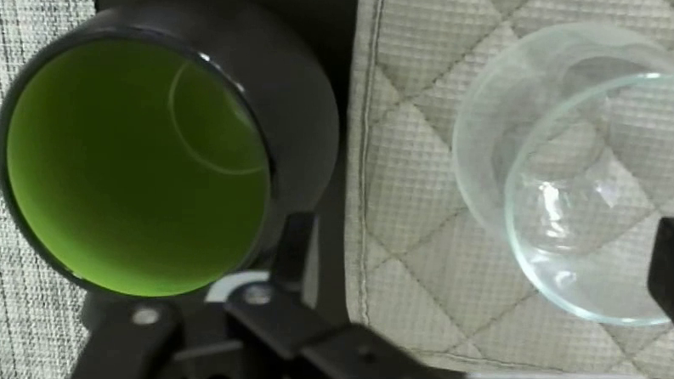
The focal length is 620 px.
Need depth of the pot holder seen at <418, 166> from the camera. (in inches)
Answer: Around 10.9 in.
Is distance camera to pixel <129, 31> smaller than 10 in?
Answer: Yes.
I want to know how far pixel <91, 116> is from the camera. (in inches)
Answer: Around 8.9 in.
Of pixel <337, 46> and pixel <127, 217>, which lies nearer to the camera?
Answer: Pixel <127, 217>.
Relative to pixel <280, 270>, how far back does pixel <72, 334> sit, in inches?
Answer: Around 8.4 in.
